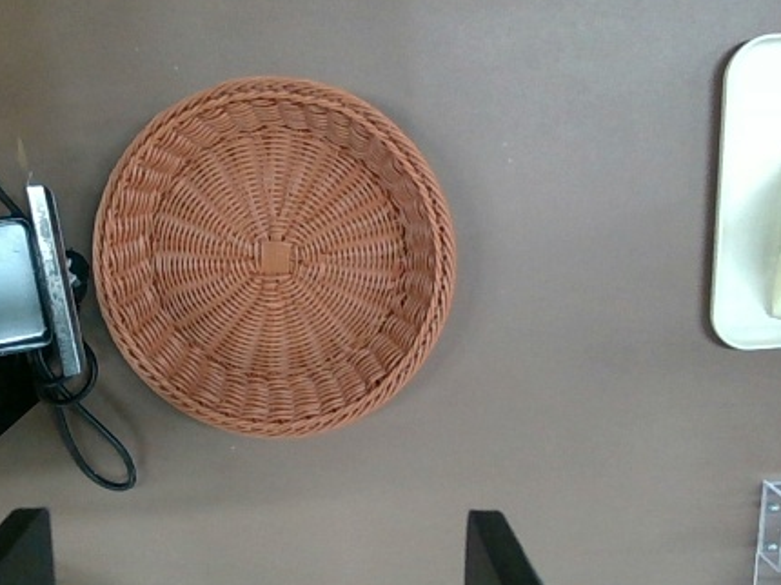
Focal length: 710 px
Report the distance the round reddish-brown basket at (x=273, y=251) lies ahead of the fingertips along the gripper's heading. Answer in centimetres. Reply in plain English. The round reddish-brown basket is 45 centimetres ahead.
For pointing straight at the round reddish-brown basket, is the needed shift up or down in the camera frame? Reply in plain English. Up.
